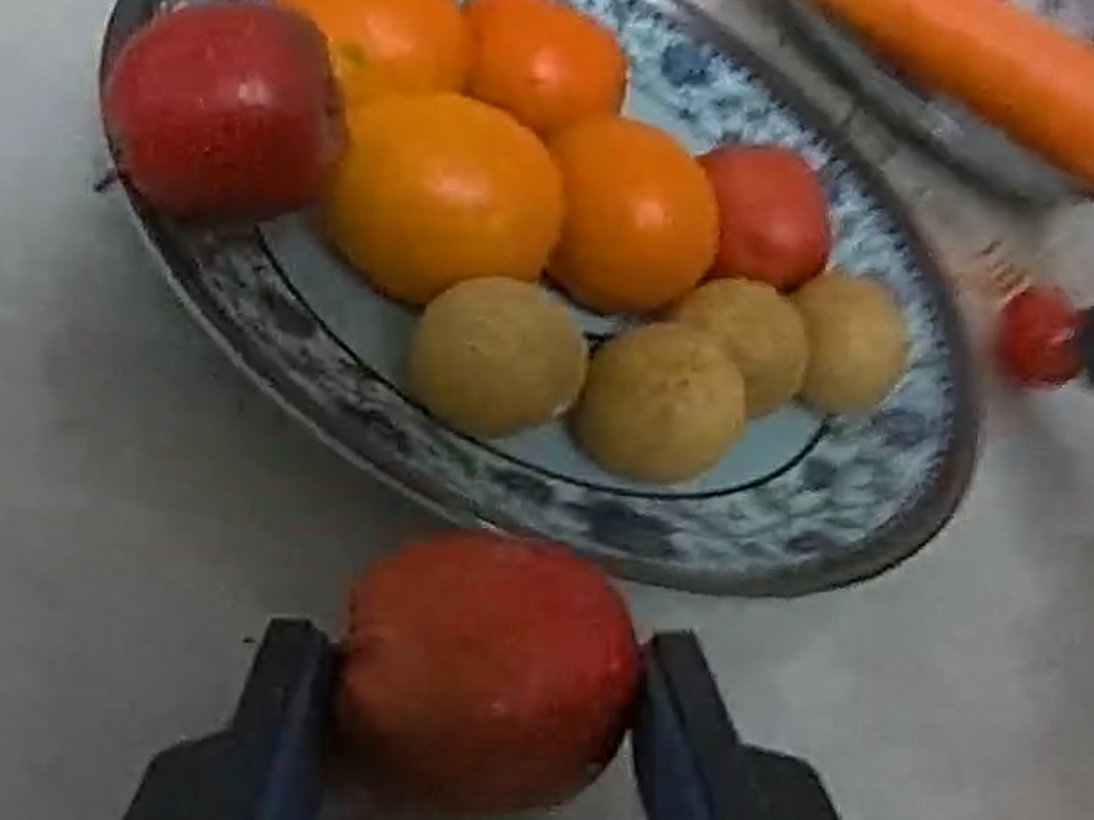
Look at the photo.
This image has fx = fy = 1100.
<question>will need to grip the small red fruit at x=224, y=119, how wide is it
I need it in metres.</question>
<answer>0.030</answer>
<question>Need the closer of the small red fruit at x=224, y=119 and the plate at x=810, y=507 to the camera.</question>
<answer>small red fruit</answer>
